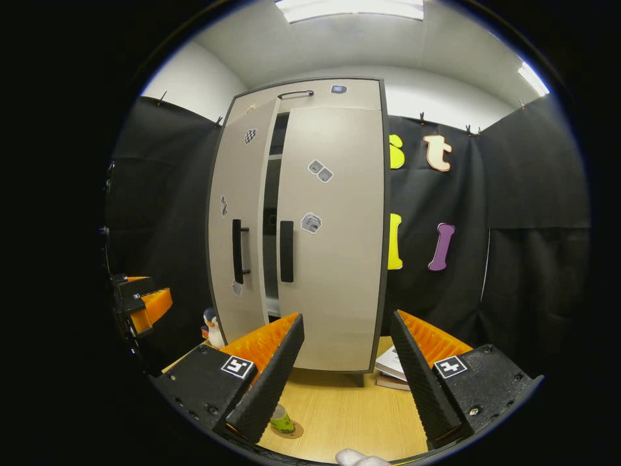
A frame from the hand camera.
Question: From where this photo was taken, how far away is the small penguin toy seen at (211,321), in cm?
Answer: Approximately 54.5 centimetres.

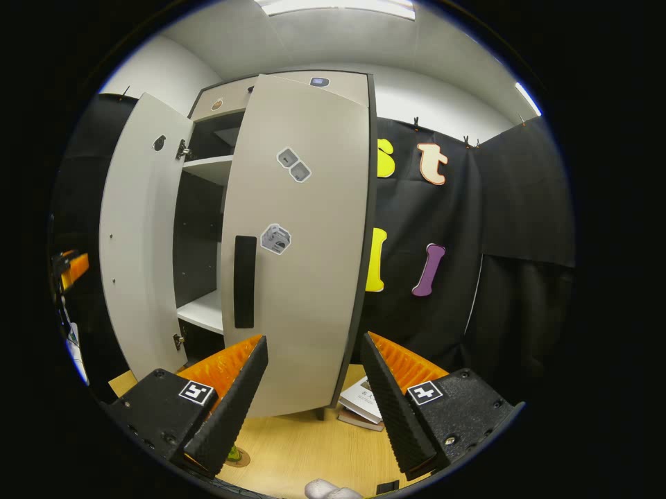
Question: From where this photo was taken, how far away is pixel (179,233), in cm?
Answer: Approximately 45.5 centimetres.

